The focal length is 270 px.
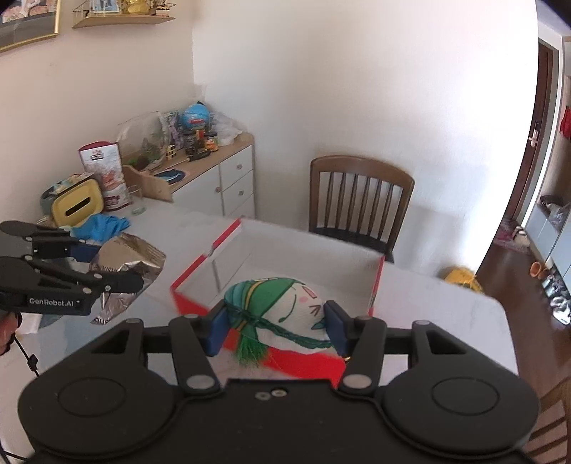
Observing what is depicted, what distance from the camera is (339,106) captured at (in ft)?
3.33

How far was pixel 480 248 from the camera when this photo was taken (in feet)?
3.58

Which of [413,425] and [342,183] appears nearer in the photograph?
[413,425]

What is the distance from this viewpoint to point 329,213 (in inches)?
48.86

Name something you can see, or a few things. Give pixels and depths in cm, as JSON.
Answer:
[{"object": "white sideboard", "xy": [228, 178], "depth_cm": 112.8}, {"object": "brown wooden chair", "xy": [360, 200], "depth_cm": 117.1}, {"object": "stuffed fabric charm", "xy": [282, 303], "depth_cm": 13.0}, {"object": "crumpled blue cloth", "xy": [104, 225], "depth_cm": 62.0}, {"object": "white marble counter", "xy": [446, 307], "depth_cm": 45.9}, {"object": "box", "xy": [200, 264], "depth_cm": 41.3}]

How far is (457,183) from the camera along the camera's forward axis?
982 millimetres

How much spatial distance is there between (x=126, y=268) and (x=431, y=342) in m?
0.22

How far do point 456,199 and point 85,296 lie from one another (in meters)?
1.32

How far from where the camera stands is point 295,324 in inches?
4.96

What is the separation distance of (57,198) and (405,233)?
56.46 inches

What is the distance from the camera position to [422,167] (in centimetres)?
101.9

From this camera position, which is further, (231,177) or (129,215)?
(231,177)

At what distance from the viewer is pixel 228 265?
1.663ft

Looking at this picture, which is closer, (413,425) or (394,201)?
(413,425)

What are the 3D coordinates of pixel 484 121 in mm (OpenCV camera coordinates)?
(859, -512, 773)

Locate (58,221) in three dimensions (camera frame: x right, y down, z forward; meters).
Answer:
(-0.638, -0.064, 0.568)

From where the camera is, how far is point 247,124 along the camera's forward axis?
121.6 centimetres

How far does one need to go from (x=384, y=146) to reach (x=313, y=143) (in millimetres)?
325
